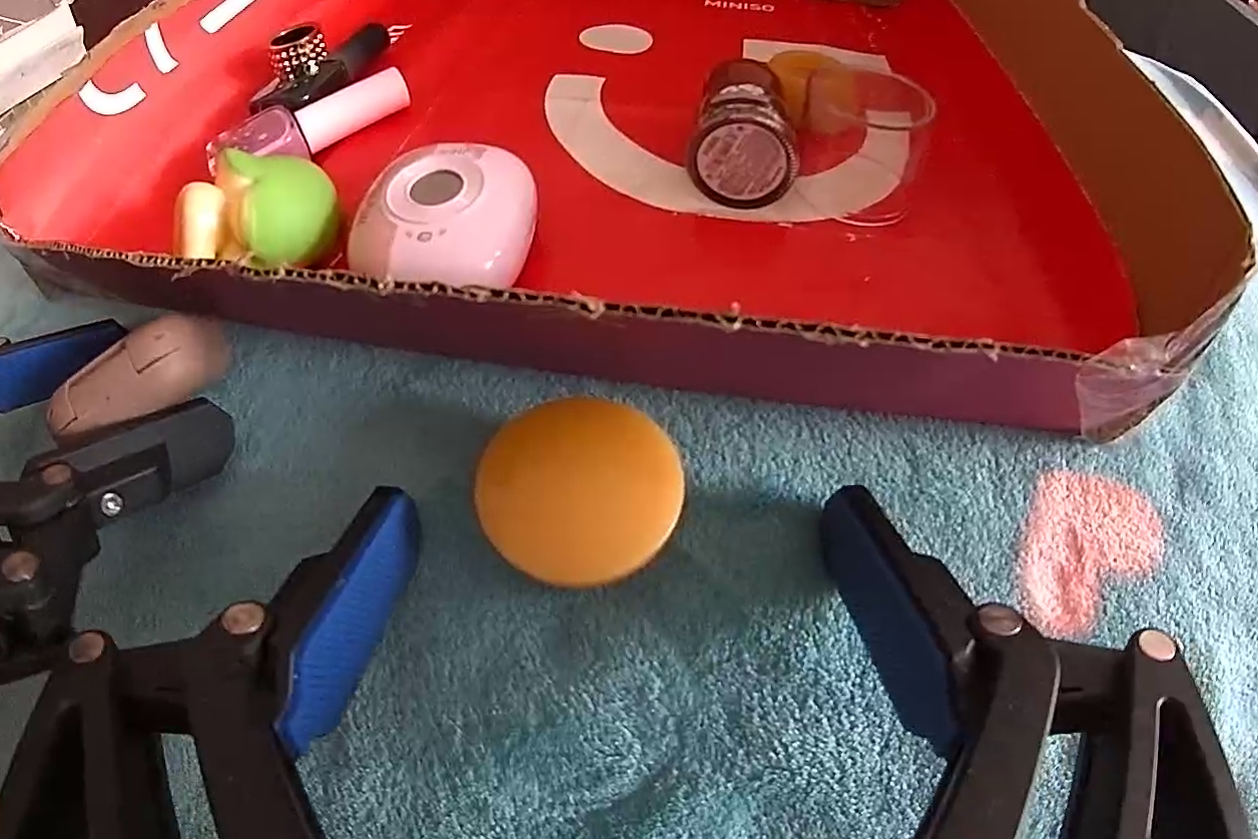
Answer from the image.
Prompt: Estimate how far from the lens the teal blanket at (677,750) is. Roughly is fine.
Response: Approx. 9 centimetres.

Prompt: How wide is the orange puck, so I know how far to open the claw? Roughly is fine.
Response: Approx. 4 centimetres.

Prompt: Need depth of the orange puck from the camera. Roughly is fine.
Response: Approx. 10 centimetres.

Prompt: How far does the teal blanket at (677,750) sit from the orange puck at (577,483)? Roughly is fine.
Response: Approx. 5 centimetres.

